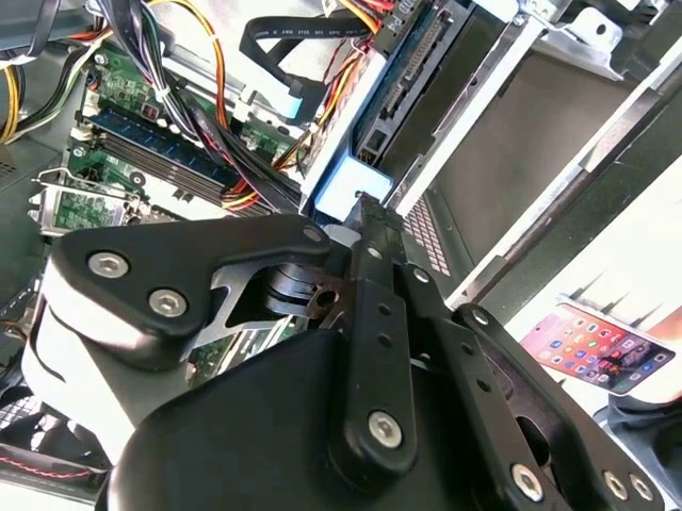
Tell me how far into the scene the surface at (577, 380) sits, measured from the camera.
45.1 centimeters

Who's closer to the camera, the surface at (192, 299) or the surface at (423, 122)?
the surface at (192, 299)

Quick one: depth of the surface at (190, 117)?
24.0 centimeters

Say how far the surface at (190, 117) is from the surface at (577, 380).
45.5 centimeters

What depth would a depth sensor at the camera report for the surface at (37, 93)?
29.1 centimeters

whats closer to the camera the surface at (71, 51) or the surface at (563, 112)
the surface at (563, 112)

